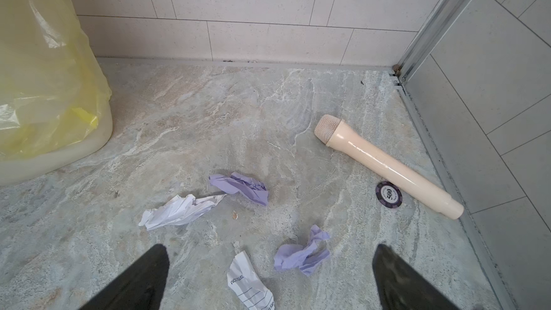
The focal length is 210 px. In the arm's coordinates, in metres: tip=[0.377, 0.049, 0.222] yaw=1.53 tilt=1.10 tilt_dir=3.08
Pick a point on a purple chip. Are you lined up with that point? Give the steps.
Purple chip: pixel (389, 194)
Spot straight below the gripper: (256, 287)
Error right in the image ≈ 0.206 m
Error up in the image ≈ 0.111 m
Image right, in the arm's axes = (cos(yaw), sin(yaw)) = (cos(1.53), sin(1.53)) = (0.041, 0.999)
Image up, in the arm's axes = (-sin(yaw), cos(yaw)) = (-0.999, 0.041)
Move = error right · image right + error up · image up = 0.206 · (0.041, 0.999) + 0.111 · (-0.999, 0.041) = (-0.102, 0.210) m
New position = tip + move = (0.377, 0.049) + (-0.102, 0.210) = (0.275, 0.259) m
Length of the move = √((-0.102)² + 0.210²) = 0.233 m
Lined up (within 0.02 m)? 0.233 ≥ 0.02, so no
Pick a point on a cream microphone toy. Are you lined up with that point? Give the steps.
Cream microphone toy: pixel (389, 168)
Spot straight below the gripper: (256, 287)
Error right in the image ≈ 0.201 m
Error up in the image ≈ 0.139 m
Image right, in the arm's axes = (cos(yaw), sin(yaw)) = (cos(1.53), sin(1.53)) = (0.041, 0.999)
Image up, in the arm's axes = (-sin(yaw), cos(yaw)) = (-0.999, 0.041)
Move = error right · image right + error up · image up = 0.201 · (0.041, 0.999) + 0.139 · (-0.999, 0.041) = (-0.131, 0.206) m
New position = tip + move = (0.377, 0.049) + (-0.131, 0.206) = (0.246, 0.255) m
Length of the move = √((-0.131)² + 0.206²) = 0.244 m
Lined up (within 0.02 m)? 0.244 ≥ 0.02, so no
